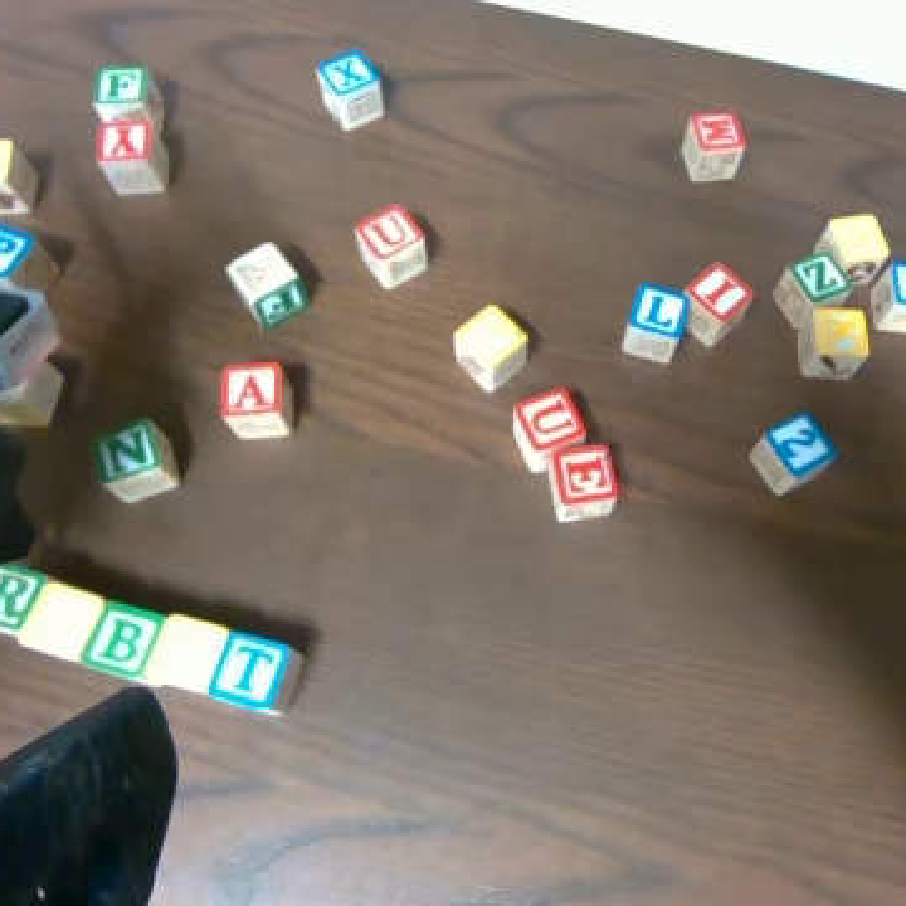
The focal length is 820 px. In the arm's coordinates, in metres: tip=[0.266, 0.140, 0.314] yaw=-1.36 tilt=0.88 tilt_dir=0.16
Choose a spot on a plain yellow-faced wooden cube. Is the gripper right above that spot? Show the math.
Plain yellow-faced wooden cube: at (187, 650)
Where the gripper would land: (518, 815)
Error right in the image ≈ -0.156 m
Error up in the image ≈ 0.066 m
Image right, in the arm's axes = (cos(yaw), sin(yaw)) = (cos(-1.36), sin(-1.36)) = (0.209, -0.978)
Image up, in the arm's axes = (-sin(yaw), cos(yaw)) = (0.978, 0.209)
Move = error right × image right + error up × image up = -0.156 × (0.209, -0.978) + 0.066 × (0.978, 0.209) = (0.032, 0.166) m
Target = tip + move = (0.266, 0.140) + (0.032, 0.166) = (0.298, 0.306) m
Distance to move = √(0.032² + 0.166²) = 0.169 m
Lined up (within 0.02 m)? 0.169 ≥ 0.02, so no
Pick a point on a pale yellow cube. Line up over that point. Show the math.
Pale yellow cube: at (64, 615)
Where the gripper would land: (518, 815)
Error right in the image ≈ -0.214 m
Error up in the image ≈ 0.081 m
Image right, in the arm's axes = (cos(yaw), sin(yaw)) = (cos(-1.36), sin(-1.36)) = (0.209, -0.978)
Image up, in the arm's axes = (-sin(yaw), cos(yaw)) = (0.978, 0.209)
Move = error right × image right + error up × image up = -0.214 × (0.209, -0.978) + 0.081 × (0.978, 0.209) = (0.034, 0.226) m
Target = tip + move = (0.266, 0.140) + (0.034, 0.226) = (0.300, 0.366) m
Distance to move = √(0.034² + 0.226²) = 0.229 m
Lined up before moving (within 0.02 m)? 0.229 ≥ 0.02, so no
